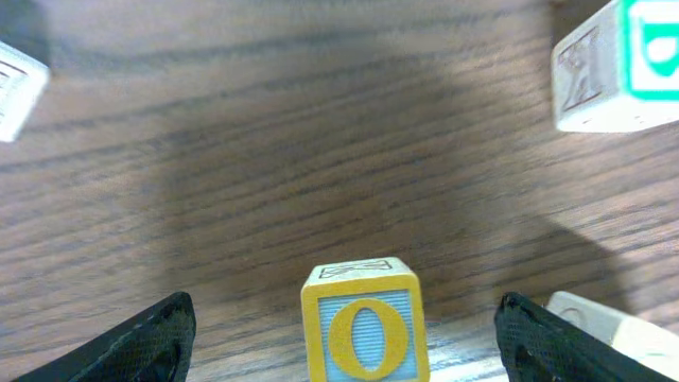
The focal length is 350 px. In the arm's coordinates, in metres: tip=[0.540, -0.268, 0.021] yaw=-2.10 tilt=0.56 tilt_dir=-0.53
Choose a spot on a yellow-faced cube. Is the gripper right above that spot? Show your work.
Yellow-faced cube: at (362, 297)
Where the gripper would land: (338, 313)
Gap right in the picture ~ 0.005 m
Gap up in the picture ~ 0.007 m
Picture right, in the arm's axes = (cos(yaw), sin(yaw)) = (cos(-2.10), sin(-2.10)) = (-0.505, -0.863)
Picture up, in the arm's axes = (-sin(yaw), cos(yaw)) = (0.863, -0.505)
Move = gap right * picture right + gap up * picture up = 0.005 * (-0.505, -0.863) + 0.007 * (0.863, -0.505) = (0.004, -0.008) m
New position = tip + move = (0.540, -0.268) + (0.004, -0.008) = (0.544, -0.276) m
Length of the move = sqrt(0.004**2 + (-0.008)**2) = 0.009 m
Lined up (within 0.02 m)? 0.009 < 0.02, so yes
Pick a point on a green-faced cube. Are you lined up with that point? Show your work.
Green-faced cube: at (616, 57)
Where the gripper would land: (338, 313)
Gap right in the picture ~ 0.072 m
Gap up in the picture ~ 0.069 m
Picture right, in the arm's axes = (cos(yaw), sin(yaw)) = (cos(-2.10), sin(-2.10)) = (-0.505, -0.863)
Picture up, in the arm's axes = (-sin(yaw), cos(yaw)) = (0.863, -0.505)
Move = gap right * picture right + gap up * picture up = 0.072 * (-0.505, -0.863) + 0.069 * (0.863, -0.505) = (0.023, -0.097) m
New position = tip + move = (0.540, -0.268) + (0.023, -0.097) = (0.563, -0.365) m
Length of the move = sqrt(0.023**2 + (-0.097)**2) = 0.100 m
Lined up (within 0.02 m)? 0.100 >= 0.02, so no
